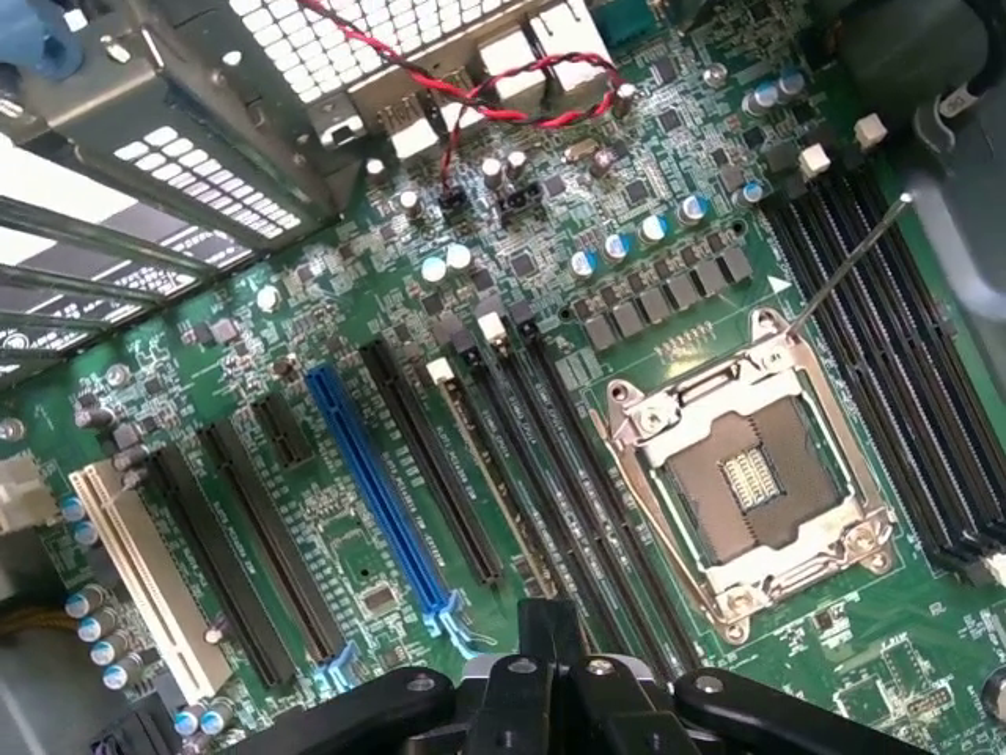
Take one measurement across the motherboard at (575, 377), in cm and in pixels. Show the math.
Real span ≈ 33.8 cm
Endpoints: (33, 377), (991, 377)
Span in the image = 991 - 33 = 958 px
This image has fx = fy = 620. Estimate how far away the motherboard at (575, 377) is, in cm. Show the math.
Distance = focal length × real span / span in the image = 620 × 33.8 / 958 = 21.9 cm
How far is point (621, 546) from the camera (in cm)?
21.7
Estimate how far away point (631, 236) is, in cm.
21.5
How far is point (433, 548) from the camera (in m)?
0.218
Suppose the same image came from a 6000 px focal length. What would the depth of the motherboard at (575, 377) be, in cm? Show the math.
Distance = focal length × real span / span in the image = 6000 × 33.8 / 958 = 211.7 cm
